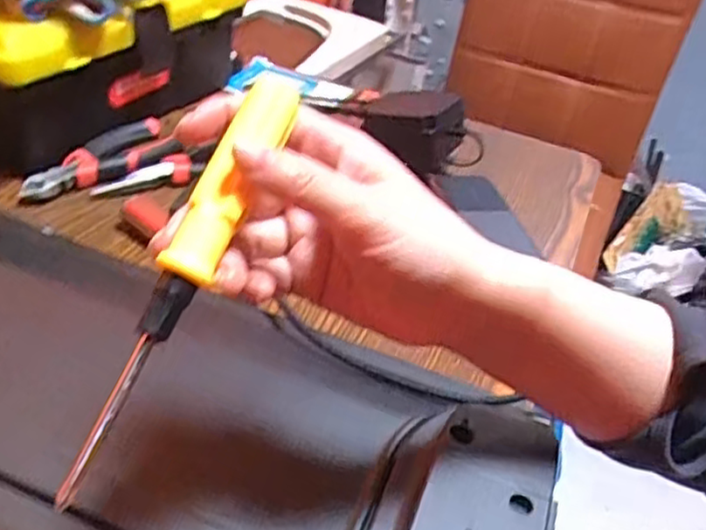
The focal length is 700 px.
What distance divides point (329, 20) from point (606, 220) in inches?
24.96

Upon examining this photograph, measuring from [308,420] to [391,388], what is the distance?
0.184 ft

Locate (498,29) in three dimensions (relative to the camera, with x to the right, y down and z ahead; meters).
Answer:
(0.261, -0.423, 1.271)

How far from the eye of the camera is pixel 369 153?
266 mm

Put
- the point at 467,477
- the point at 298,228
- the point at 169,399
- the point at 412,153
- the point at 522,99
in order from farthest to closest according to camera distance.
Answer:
the point at 522,99 > the point at 412,153 > the point at 169,399 > the point at 467,477 > the point at 298,228

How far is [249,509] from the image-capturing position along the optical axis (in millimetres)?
319

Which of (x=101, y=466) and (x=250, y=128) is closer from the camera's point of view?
(x=250, y=128)

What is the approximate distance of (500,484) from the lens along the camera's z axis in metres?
0.308

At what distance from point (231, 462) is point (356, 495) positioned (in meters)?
0.063

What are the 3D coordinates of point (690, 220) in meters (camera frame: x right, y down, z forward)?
(0.727, -0.095, 1.519)

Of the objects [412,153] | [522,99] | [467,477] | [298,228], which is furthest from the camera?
[522,99]

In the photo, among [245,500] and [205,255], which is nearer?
[205,255]

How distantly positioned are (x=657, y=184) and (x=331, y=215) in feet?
4.860

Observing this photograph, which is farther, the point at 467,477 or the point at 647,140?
the point at 647,140

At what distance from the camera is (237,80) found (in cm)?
78.4

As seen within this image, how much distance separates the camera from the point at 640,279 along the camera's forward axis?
1.454 metres

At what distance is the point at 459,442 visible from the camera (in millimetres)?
326

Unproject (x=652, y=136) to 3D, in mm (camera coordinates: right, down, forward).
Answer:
(613, -262, 1448)

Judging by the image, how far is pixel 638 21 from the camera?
1134 mm

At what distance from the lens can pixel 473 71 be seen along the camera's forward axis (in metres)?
1.288

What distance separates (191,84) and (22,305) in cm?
35.0

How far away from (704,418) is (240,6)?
57.4 cm

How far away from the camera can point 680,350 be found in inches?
12.11
